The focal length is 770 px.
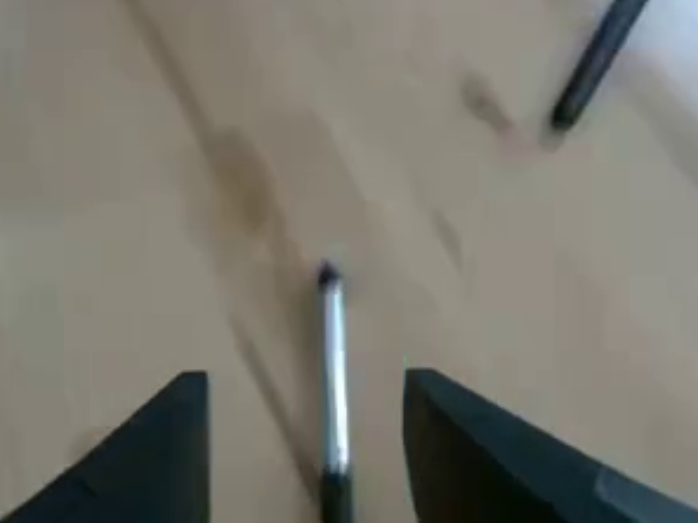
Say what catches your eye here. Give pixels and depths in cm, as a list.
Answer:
- thin makeup brush (336, 404): 16.4 cm

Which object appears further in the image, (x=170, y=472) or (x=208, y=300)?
(x=208, y=300)

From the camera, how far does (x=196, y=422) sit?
3.44 inches

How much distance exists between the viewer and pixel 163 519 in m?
0.067

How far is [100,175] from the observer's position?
7.46 inches

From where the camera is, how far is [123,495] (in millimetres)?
67

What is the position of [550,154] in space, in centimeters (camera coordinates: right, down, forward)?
(5.0, -2.7, 20.1)

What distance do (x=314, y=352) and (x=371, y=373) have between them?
1.3cm

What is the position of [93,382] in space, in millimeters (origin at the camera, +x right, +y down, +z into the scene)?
(-57, 27, 164)

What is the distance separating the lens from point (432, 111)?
0.674 feet

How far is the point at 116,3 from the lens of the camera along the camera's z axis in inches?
8.55

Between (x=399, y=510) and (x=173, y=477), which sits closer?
(x=173, y=477)

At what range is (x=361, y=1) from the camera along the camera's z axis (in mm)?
222

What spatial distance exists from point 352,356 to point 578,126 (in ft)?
0.286

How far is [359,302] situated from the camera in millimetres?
178

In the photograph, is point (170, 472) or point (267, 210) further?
point (267, 210)

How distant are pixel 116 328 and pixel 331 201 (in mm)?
60

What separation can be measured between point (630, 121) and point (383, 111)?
0.063 meters
